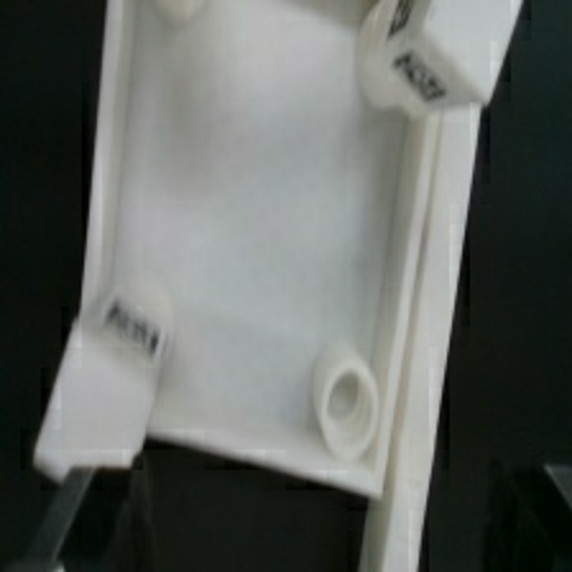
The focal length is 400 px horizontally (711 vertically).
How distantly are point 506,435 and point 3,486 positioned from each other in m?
0.306

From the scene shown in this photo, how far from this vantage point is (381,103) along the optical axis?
0.714 ft

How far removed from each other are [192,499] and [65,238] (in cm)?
10.8

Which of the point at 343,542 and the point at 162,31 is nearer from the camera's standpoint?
the point at 162,31

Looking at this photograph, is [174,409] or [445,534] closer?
[174,409]

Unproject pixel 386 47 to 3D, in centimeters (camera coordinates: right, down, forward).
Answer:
(4.4, -6.0, 18.3)

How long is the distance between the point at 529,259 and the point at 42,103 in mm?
290

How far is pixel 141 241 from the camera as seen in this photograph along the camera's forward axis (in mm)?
220

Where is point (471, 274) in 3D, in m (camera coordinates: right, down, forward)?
(0.114, -0.002, 0.255)

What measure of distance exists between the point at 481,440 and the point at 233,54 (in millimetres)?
207

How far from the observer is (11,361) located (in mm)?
219

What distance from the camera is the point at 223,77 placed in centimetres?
21.8

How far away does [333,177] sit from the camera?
0.232m

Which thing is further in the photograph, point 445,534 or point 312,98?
point 445,534

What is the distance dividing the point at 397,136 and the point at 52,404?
0.613 feet

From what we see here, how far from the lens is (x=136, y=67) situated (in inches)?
8.35

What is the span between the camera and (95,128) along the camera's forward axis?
0.215 meters

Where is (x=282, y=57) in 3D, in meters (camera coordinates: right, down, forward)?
(-0.004, -0.069, 0.221)

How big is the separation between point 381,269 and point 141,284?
0.136 metres

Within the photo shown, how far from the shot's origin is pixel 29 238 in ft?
0.704

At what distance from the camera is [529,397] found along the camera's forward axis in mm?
269
